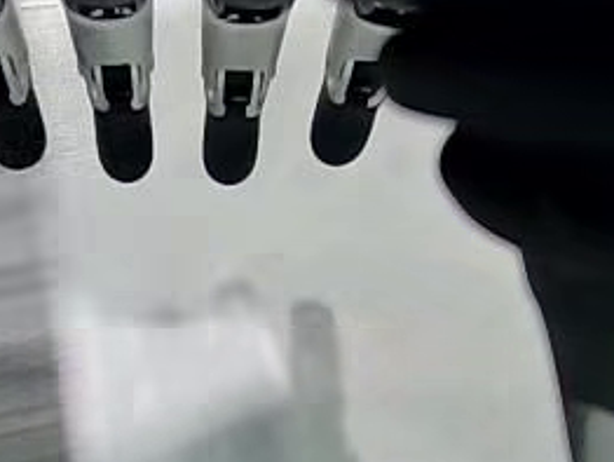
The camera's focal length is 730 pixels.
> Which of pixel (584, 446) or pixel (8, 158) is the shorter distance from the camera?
Pixel (584, 446)
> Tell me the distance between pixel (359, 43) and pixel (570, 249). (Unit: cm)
Roughly 9.4 centimeters
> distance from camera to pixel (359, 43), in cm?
Roughly 14.9 centimeters
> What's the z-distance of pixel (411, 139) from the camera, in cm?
Roughly 18.5 centimeters
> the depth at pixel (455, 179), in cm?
Roughly 7.1 centimeters
